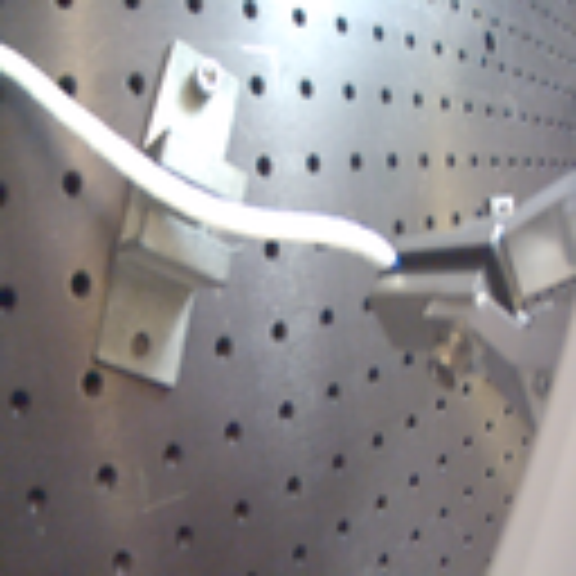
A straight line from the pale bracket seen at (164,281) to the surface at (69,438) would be 0.05 m long.
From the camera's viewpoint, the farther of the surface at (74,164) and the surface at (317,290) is the surface at (317,290).
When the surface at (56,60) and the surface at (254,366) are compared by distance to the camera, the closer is the surface at (56,60).
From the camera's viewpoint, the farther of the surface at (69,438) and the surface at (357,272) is the surface at (357,272).
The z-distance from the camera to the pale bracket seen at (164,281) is 0.16 m.
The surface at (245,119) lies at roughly 0.18 m from the camera.
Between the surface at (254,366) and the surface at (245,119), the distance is 0.07 m.
